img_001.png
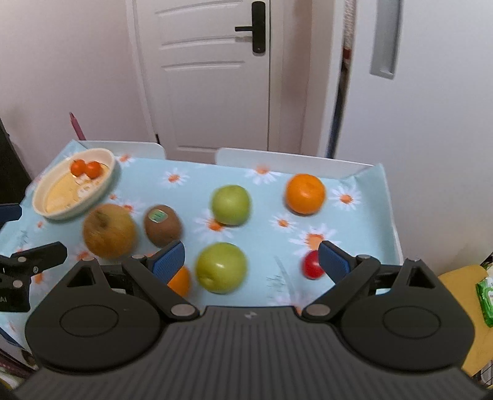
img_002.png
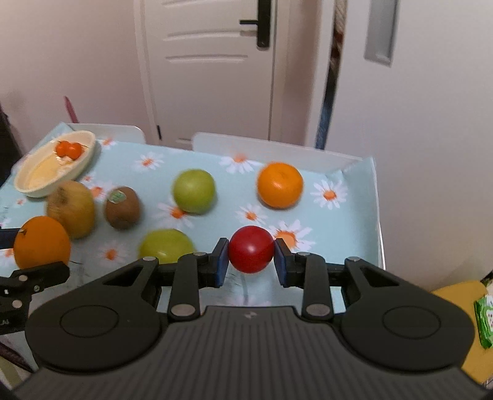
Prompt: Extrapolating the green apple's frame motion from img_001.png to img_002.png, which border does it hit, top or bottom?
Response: top

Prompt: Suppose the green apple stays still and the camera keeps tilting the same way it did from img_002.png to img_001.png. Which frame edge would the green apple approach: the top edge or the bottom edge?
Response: the bottom edge

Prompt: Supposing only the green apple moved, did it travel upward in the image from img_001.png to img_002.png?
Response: yes

